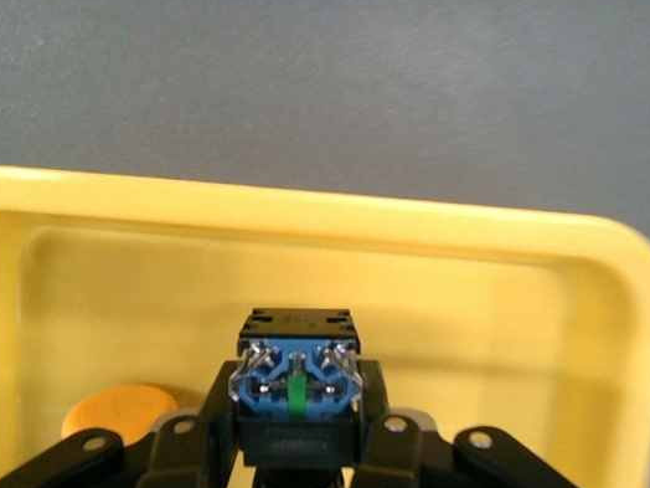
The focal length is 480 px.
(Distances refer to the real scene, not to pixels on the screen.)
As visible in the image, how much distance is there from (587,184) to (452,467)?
13.1 centimetres

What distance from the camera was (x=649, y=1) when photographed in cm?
17.6

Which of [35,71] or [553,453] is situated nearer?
[35,71]

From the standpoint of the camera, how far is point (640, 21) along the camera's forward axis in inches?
6.99

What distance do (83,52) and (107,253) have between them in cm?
7.7

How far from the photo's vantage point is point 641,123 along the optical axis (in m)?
0.184

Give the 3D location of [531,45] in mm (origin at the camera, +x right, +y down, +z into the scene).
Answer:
(78, -75, 178)

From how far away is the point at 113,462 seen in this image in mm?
109

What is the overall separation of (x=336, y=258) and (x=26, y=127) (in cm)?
13.0

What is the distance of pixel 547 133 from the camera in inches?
7.24

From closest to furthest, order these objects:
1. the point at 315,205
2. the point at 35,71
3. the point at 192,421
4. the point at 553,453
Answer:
the point at 192,421, the point at 315,205, the point at 35,71, the point at 553,453

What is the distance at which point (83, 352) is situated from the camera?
0.193 metres

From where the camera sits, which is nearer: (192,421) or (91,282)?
(192,421)

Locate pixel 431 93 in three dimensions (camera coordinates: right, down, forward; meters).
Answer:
(0.040, -0.057, 0.181)

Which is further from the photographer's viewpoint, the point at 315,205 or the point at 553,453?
the point at 553,453

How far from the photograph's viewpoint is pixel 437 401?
0.657 feet

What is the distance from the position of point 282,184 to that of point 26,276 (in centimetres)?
10.5

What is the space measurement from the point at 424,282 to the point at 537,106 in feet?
0.265

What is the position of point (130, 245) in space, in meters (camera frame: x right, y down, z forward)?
(-0.075, 0.000, 0.185)

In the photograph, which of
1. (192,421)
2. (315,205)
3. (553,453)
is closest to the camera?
(192,421)

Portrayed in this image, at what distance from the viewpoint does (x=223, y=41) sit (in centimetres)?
17.6

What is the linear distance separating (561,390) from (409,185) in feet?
0.347

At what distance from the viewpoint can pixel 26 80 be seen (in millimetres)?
178
